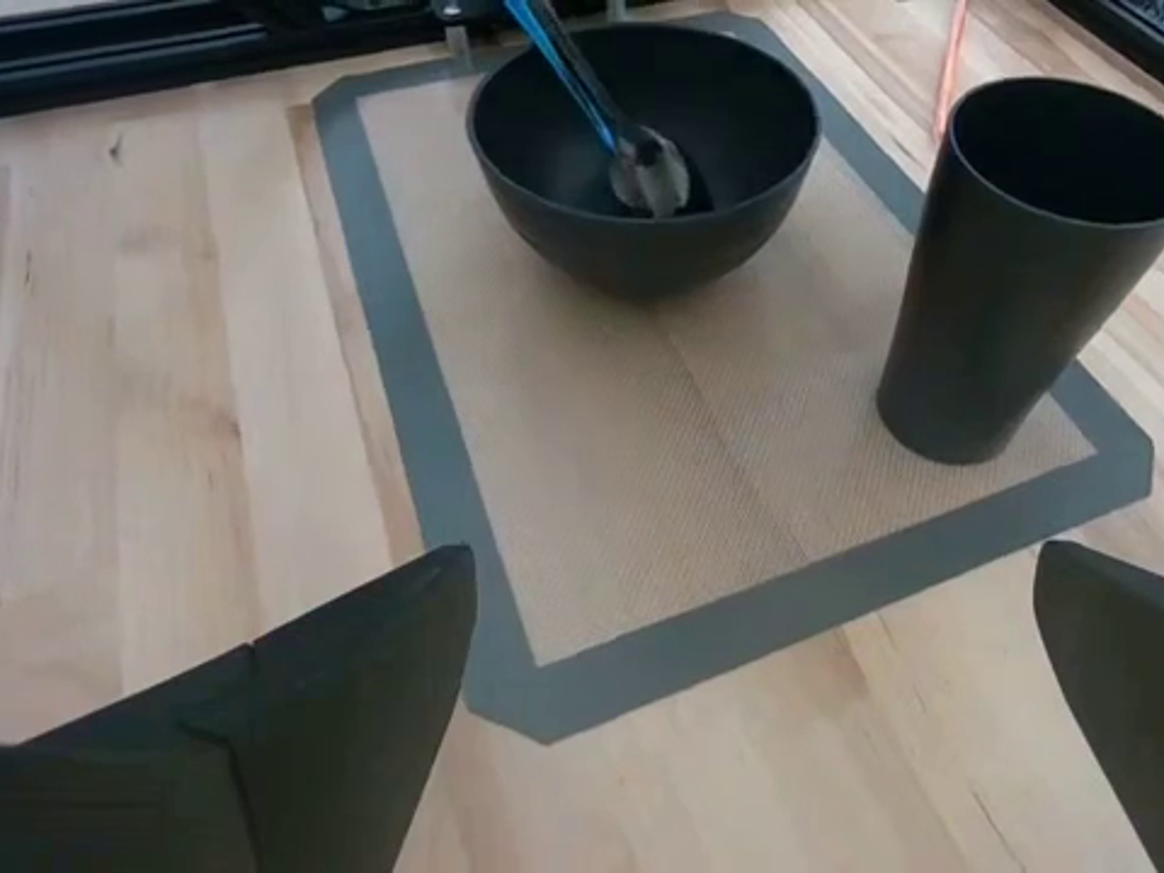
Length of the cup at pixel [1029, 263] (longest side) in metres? 0.141
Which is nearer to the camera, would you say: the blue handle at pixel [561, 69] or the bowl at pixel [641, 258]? bowl
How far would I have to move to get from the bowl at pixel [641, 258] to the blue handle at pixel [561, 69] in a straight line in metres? 0.117
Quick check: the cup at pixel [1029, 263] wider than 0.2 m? Nope
